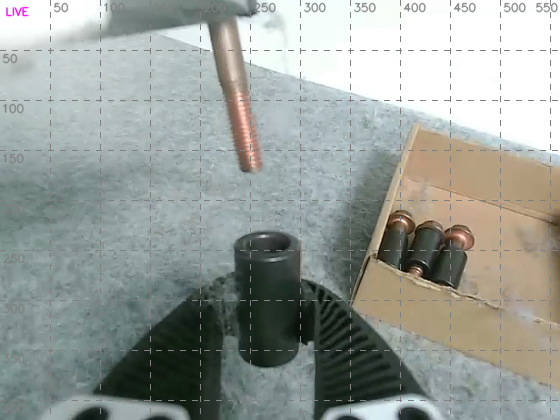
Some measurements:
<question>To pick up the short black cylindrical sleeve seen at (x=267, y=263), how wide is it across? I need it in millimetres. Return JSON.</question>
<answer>{"estimate_mm": 18}</answer>
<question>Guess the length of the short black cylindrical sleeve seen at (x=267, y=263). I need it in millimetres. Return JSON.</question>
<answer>{"estimate_mm": 38}</answer>
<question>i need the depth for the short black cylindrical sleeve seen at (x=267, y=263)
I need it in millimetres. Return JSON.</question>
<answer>{"estimate_mm": 100}</answer>
